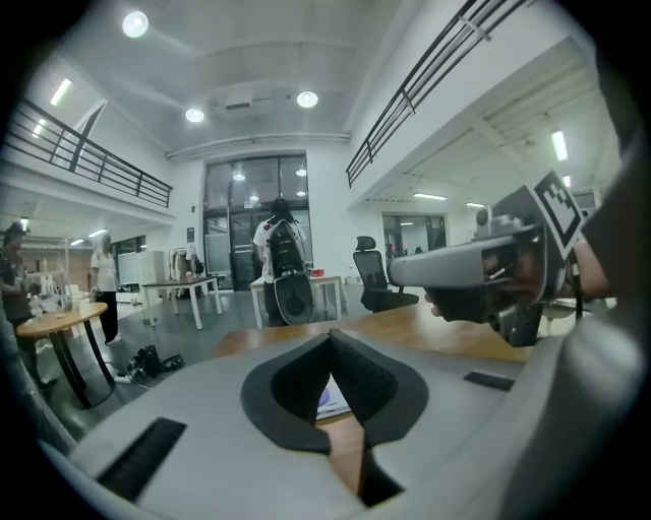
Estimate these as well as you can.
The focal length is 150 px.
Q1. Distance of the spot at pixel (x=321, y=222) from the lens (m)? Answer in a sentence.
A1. Measured from the camera, the spot at pixel (x=321, y=222) is 4.16 m away.

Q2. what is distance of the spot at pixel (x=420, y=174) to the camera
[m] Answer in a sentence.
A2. In this image, the depth of the spot at pixel (x=420, y=174) is roughly 2.70 m.

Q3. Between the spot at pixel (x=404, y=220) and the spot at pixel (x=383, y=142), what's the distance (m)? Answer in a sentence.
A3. In the real scene, the spot at pixel (x=404, y=220) and the spot at pixel (x=383, y=142) are separated by 3.07 m, point to point.

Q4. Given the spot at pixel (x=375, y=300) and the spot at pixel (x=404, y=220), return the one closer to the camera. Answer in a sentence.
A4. Looking at the spot at pixel (x=375, y=300) and the spot at pixel (x=404, y=220), the camera sits closer to the spot at pixel (x=375, y=300).

